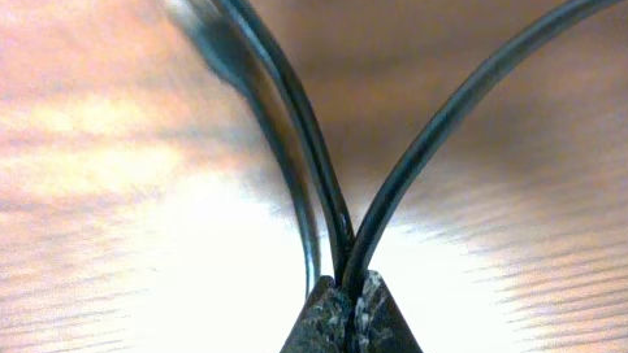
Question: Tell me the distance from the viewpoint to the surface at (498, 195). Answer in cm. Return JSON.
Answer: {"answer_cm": 12.9}

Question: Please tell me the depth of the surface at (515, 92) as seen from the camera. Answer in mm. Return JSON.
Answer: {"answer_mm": 124}

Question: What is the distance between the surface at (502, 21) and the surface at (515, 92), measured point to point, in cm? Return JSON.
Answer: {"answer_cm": 2.2}

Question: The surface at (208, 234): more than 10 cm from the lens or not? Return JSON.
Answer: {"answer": true}

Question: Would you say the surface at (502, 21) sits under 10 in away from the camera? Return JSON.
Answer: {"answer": true}

